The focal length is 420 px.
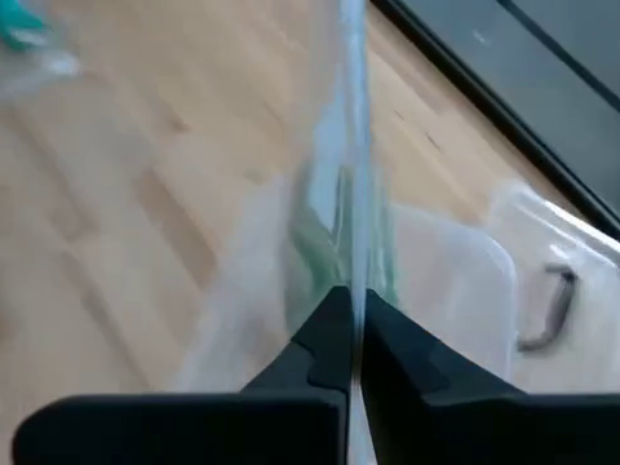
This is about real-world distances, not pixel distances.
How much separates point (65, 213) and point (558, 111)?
1.95 m

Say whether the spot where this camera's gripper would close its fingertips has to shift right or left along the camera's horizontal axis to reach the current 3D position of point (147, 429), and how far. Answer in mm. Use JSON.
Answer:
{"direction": "left", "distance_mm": 26}

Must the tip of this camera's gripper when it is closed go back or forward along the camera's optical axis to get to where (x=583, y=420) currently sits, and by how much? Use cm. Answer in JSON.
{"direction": "back", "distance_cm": 7.4}

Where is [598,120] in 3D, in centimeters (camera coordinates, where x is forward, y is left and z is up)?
(177.7, -124.7, 48.3)

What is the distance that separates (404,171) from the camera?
478 mm

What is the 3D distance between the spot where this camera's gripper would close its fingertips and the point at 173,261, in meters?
0.32

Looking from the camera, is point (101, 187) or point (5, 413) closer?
point (5, 413)

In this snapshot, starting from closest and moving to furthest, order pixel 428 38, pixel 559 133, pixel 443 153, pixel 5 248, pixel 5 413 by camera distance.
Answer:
pixel 5 413 < pixel 5 248 < pixel 443 153 < pixel 428 38 < pixel 559 133

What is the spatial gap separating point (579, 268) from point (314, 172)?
0.32 m

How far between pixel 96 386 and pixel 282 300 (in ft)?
0.57

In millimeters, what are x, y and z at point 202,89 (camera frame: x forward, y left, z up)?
(479, 124, 164)

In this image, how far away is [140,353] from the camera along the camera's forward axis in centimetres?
36.2

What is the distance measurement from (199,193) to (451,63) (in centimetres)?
36.7

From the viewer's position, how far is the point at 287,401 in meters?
0.04

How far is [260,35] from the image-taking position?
0.53 meters

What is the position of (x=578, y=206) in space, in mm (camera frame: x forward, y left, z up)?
(491, -319, 32)

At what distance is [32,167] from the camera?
413mm

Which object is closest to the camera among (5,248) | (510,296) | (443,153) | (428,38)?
(5,248)

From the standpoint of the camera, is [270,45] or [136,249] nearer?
[136,249]

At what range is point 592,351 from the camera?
0.42m

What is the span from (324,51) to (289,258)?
28.5 centimetres

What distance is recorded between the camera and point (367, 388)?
8.7cm

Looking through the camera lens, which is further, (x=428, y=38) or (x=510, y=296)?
(x=428, y=38)

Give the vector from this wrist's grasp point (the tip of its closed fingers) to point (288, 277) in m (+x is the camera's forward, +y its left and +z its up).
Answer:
(0.301, 0.033, -0.025)

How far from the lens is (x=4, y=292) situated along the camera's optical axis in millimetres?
365

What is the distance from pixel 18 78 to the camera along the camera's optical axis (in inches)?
17.46

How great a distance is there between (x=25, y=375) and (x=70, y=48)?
0.35 meters
